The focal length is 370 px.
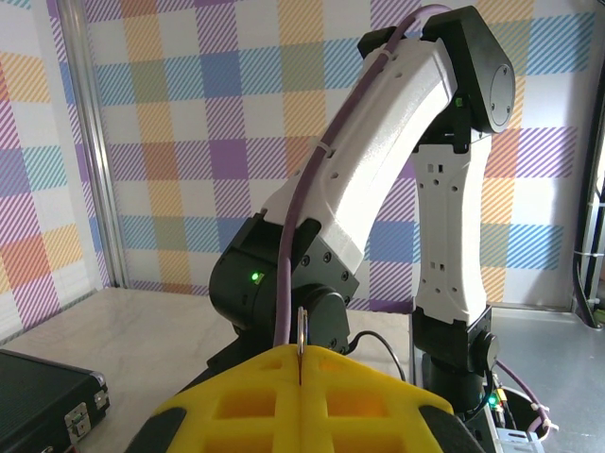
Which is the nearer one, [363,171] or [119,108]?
[363,171]

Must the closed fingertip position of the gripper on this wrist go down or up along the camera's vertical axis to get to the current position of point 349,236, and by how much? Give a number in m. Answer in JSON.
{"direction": "up", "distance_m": 0.030}

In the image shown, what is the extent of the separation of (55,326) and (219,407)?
2.691 feet

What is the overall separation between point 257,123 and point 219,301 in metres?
0.605

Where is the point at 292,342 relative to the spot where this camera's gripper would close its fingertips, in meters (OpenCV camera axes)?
(-0.003, 0.026, 0.105)

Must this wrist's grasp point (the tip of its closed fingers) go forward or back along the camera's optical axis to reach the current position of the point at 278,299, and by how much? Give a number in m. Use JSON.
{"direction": "forward", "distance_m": 0.106}

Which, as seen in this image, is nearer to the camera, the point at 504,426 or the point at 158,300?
the point at 504,426

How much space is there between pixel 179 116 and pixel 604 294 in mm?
905

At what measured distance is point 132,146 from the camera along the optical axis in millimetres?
875

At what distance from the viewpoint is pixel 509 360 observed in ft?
1.835

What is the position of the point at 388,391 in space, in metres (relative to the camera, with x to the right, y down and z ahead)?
(0.017, 0.031, 0.069)

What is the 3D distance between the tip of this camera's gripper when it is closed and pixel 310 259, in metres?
0.118

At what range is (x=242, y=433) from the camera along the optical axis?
0.060 metres

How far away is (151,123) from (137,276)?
1.313 feet

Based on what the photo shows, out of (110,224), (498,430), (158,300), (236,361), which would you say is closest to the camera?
(236,361)

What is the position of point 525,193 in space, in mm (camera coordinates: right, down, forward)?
(417, -62, 674)

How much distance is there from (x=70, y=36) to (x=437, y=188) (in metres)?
0.862

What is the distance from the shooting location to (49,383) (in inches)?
17.54

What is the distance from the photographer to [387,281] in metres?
0.790

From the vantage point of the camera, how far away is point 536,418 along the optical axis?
448mm

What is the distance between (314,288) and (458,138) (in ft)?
0.662

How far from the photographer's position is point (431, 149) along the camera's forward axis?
342mm

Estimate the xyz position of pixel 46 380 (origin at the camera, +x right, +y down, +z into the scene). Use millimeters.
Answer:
(-308, 189, 452)

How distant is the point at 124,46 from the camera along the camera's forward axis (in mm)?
814

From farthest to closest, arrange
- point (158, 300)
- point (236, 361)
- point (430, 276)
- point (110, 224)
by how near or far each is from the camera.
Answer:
1. point (110, 224)
2. point (158, 300)
3. point (430, 276)
4. point (236, 361)

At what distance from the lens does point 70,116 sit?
0.834 meters

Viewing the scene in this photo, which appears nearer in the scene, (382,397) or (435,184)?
(382,397)
